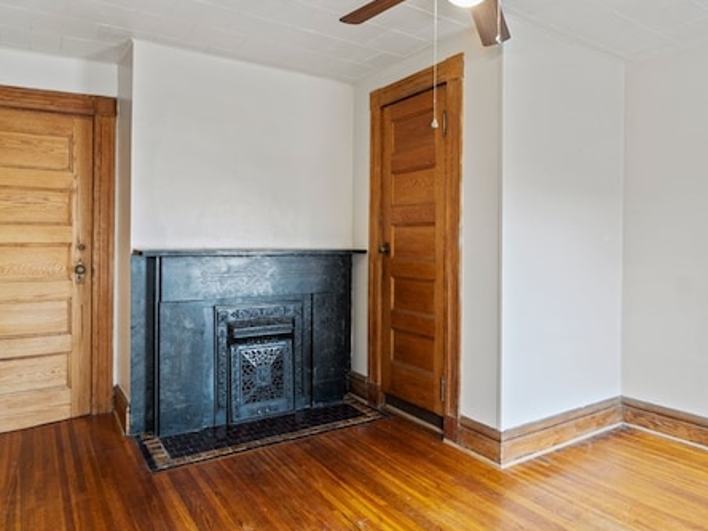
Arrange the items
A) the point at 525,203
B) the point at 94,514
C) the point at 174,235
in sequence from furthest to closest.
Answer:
the point at 174,235, the point at 525,203, the point at 94,514

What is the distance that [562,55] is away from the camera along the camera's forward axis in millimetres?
3015

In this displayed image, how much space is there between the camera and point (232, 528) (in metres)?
2.25

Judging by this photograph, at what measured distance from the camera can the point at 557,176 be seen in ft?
9.91

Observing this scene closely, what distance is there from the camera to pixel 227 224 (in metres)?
3.64

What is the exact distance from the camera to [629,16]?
2.66 meters

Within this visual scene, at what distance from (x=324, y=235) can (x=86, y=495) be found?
2.17 metres

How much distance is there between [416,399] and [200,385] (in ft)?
4.42

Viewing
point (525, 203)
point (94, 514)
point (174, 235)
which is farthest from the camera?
point (174, 235)

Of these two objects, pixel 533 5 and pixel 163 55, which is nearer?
pixel 533 5

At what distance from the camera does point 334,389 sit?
394 cm

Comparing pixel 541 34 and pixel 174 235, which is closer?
pixel 541 34

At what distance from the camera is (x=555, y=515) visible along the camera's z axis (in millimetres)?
2255

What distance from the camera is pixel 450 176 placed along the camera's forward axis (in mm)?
3111

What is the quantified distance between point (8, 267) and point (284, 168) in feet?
5.85

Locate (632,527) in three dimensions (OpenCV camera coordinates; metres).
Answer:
(1.15, 1.08, 2.14)

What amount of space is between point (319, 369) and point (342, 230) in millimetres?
1039

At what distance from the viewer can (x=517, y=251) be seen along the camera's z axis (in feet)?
9.39

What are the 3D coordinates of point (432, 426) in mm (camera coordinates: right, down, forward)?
(492, 994, 3310)

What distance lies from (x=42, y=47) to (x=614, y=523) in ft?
13.0

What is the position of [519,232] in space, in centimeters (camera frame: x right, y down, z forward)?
(90, -18, 286)

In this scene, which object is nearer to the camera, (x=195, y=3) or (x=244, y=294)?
(x=195, y=3)

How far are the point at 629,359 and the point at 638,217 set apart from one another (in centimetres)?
92
